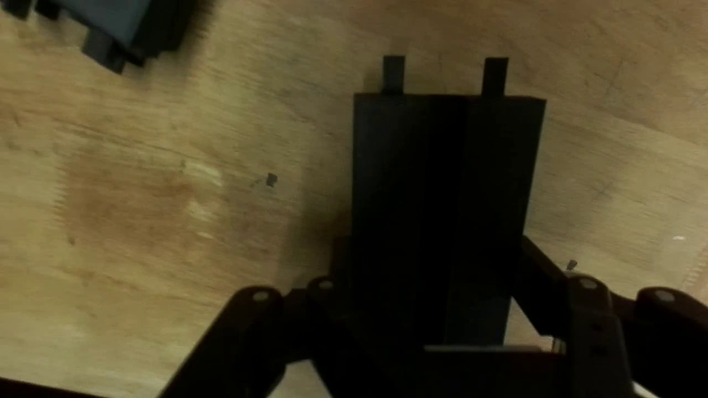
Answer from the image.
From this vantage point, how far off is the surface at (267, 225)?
7.8 inches
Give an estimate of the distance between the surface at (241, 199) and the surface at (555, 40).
6.2 inches
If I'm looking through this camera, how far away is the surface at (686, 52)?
7.0 inches
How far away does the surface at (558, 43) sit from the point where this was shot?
6.9 inches
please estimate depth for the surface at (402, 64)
5.5 inches
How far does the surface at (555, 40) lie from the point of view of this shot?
6.9 inches
